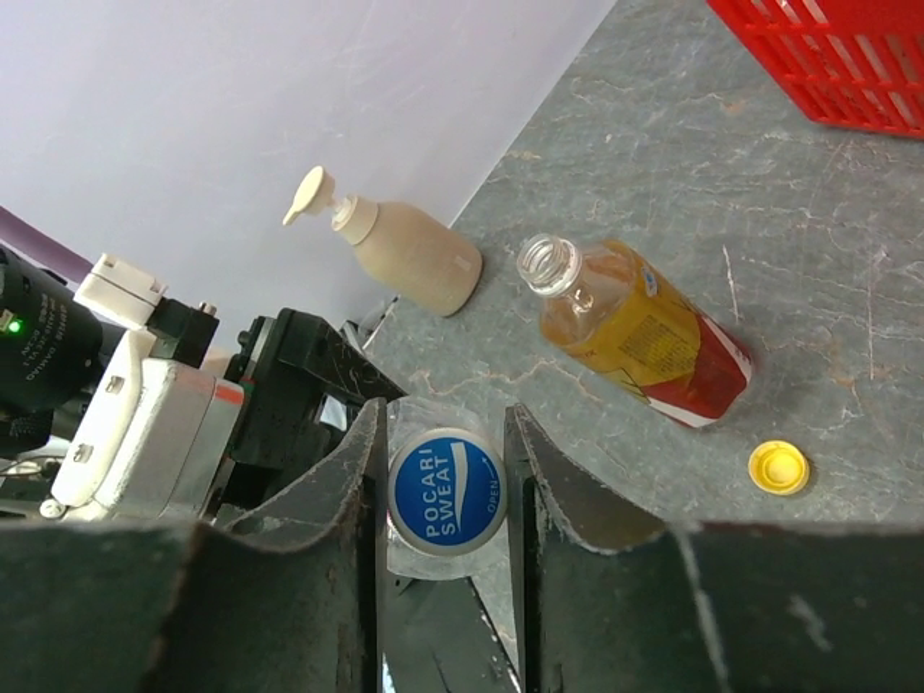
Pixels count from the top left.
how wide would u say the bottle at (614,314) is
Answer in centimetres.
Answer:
6 centimeters.
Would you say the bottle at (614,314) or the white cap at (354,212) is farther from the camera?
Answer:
The white cap.
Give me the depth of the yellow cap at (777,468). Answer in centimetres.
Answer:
33 centimeters.
